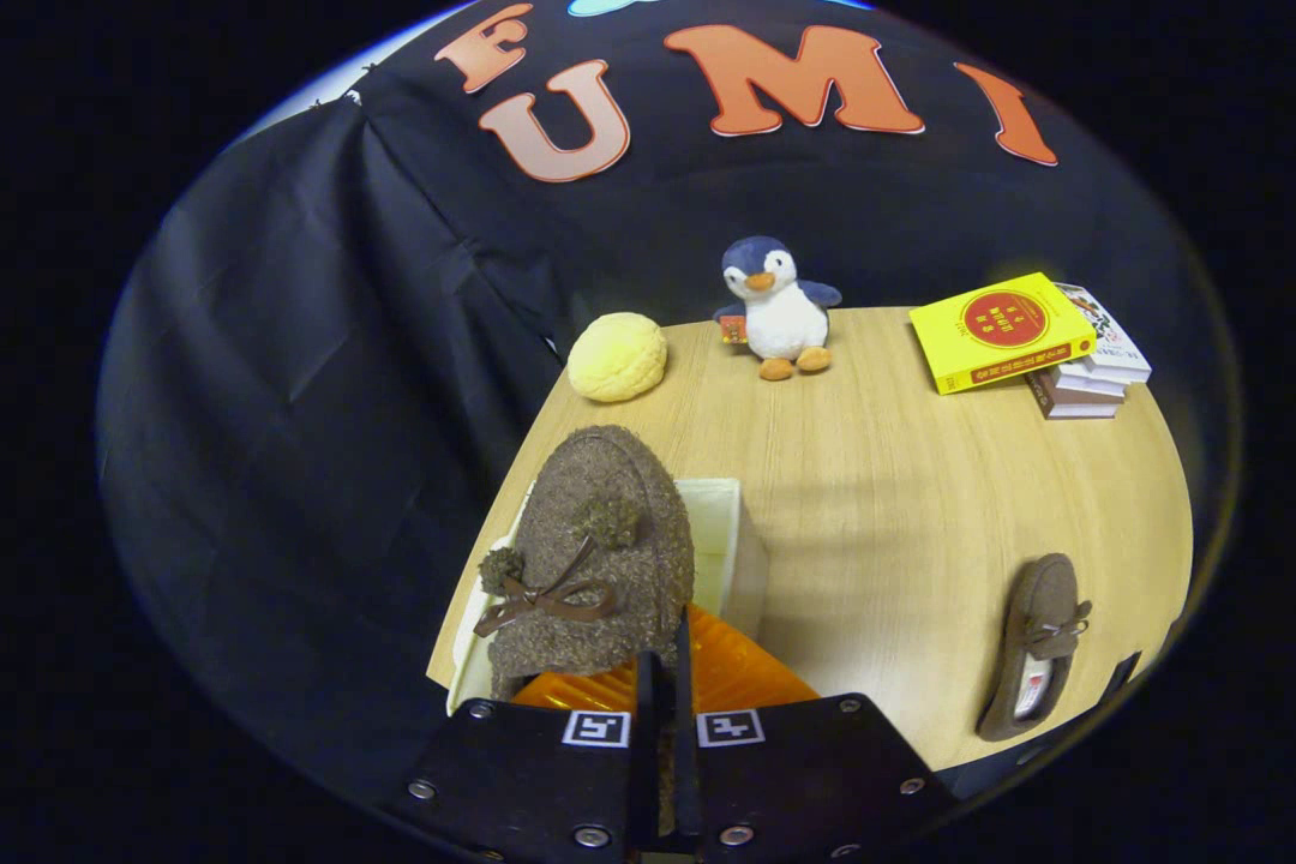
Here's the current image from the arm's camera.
Query: If I tell you to grab whichever is farther left in the image, which do you take, the fuzzy brown slipper-style shoe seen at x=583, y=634 or the plush penguin?
Result: the fuzzy brown slipper-style shoe
Query: From this camera angle, which side of the fuzzy brown slipper-style shoe should you avoid searching to find the plush penguin: left or right?
Result: left
Query: Towing the yellow bun-shaped toy and the fuzzy brown slipper-style shoe away from the lens together, is the yellow bun-shaped toy the trailing one?
Result: no
Query: Does the yellow bun-shaped toy fall short of being as far from the camera as the fuzzy brown slipper-style shoe?
Result: no
